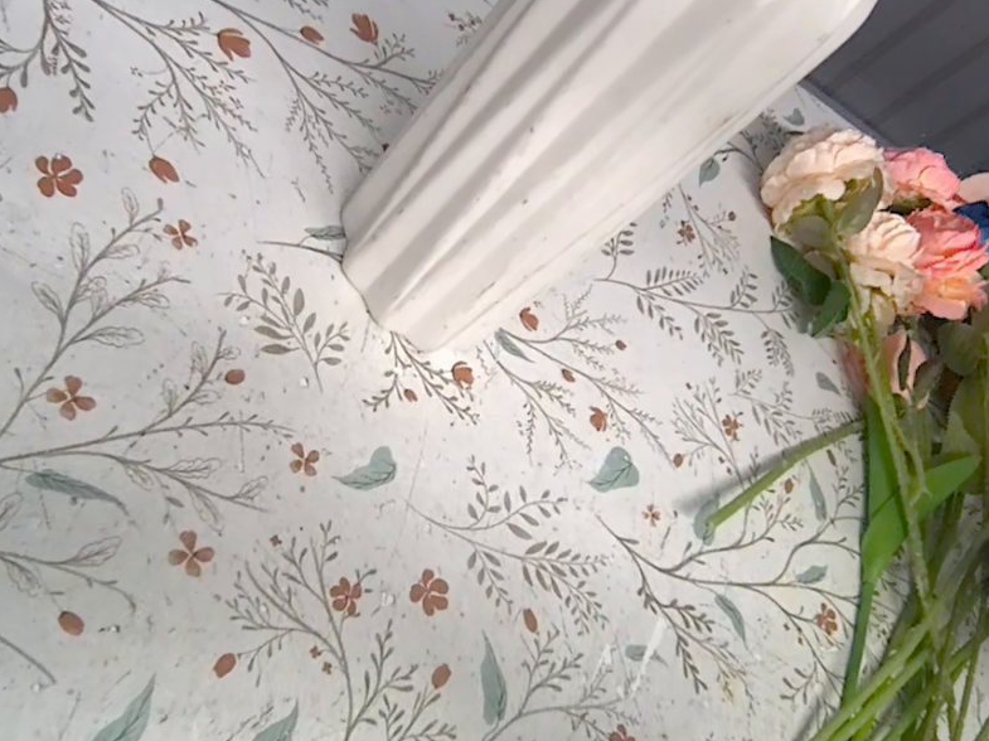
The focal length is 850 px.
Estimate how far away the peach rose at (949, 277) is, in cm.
53.0
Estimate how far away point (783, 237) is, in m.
0.547
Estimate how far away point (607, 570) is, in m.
0.380
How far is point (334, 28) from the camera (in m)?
0.400
